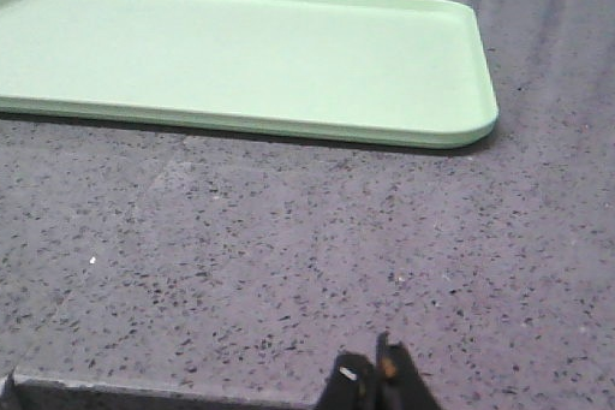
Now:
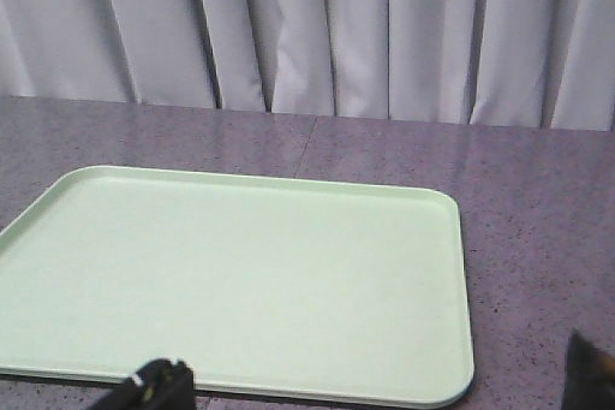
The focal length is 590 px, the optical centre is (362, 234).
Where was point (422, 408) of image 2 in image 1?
[436, 145]
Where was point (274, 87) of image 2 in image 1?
out of view
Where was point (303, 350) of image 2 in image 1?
[297, 102]
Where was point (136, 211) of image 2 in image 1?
[109, 7]
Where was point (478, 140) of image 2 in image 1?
out of view
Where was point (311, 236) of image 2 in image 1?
[308, 29]
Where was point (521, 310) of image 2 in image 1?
[549, 89]
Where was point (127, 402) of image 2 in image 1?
on the gripper
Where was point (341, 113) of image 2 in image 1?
out of view
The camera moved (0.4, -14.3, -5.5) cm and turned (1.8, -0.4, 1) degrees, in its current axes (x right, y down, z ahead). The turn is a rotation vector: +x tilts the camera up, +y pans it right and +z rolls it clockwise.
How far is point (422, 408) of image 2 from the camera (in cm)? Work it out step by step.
Match in image 1: (436, 145)
Lens distortion: small
Corrected for the turn = (436, 145) rotated by (-1.8, 0.4, -1) degrees = (438, 162)
Disparity in y = 162 - 408 = -246 px
Pixels from centre = 162 - 234 = -72 px
Depth = (focal length × move down - pixels from centre × move ahead) / disparity = (590 × (-14.3) - (-72) × (-5.5)) / (-246) = (-8437 - 396) / (-246) = -8833 / (-246) = 35.9 cm
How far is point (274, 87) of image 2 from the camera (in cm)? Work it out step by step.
Match in image 1: out of view, so can't triangulate
Depth by eye ≈ 76.6 cm
